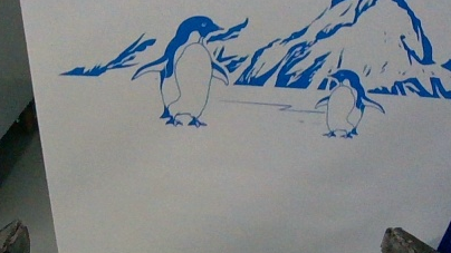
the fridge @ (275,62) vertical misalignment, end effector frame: 77 mm down.
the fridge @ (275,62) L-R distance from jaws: 99 mm to the right.
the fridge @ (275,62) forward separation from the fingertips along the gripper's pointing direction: 341 mm.
